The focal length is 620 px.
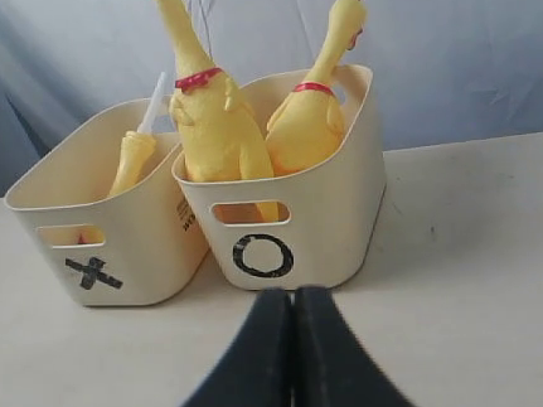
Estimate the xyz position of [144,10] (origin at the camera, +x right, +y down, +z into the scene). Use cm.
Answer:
(-19.3, -29.3, 93.7)

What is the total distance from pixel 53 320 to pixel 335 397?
680 mm

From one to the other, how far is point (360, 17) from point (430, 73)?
0.598 ft

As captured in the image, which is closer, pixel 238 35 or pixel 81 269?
pixel 81 269

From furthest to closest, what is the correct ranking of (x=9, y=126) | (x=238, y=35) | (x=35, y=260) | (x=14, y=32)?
(x=9, y=126)
(x=14, y=32)
(x=238, y=35)
(x=35, y=260)

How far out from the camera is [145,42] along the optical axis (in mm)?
972

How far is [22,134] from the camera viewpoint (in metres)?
1.337

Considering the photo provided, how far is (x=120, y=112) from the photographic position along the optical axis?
81.6 centimetres

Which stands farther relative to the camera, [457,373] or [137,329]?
[137,329]

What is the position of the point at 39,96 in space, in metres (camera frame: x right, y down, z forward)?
(-0.456, -0.212, 1.236)

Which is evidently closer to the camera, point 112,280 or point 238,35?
point 112,280

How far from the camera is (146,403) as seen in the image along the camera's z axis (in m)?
0.559

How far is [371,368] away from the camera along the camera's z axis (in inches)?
3.45

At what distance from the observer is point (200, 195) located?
574mm

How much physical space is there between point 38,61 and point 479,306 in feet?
2.869

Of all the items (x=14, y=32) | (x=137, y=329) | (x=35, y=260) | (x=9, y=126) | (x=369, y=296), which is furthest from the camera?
(x=9, y=126)

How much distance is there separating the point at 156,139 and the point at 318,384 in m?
0.767

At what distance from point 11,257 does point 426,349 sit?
22.87 inches

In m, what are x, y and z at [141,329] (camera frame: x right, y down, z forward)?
(-0.131, 0.127, 0.645)

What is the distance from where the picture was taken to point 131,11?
946 mm

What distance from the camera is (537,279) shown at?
1.774 feet

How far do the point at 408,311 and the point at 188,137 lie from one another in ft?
0.861

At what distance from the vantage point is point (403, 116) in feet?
2.991
